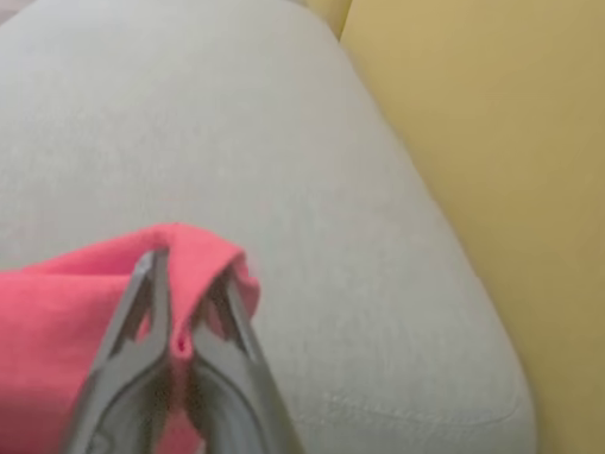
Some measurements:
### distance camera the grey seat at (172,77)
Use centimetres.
Approx. 63 centimetres

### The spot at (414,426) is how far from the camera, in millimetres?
Approx. 369 millimetres

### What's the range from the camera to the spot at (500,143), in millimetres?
Approx. 616 millimetres

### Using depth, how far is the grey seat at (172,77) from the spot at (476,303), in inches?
Approx. 15 inches

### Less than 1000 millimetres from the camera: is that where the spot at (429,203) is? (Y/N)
Y

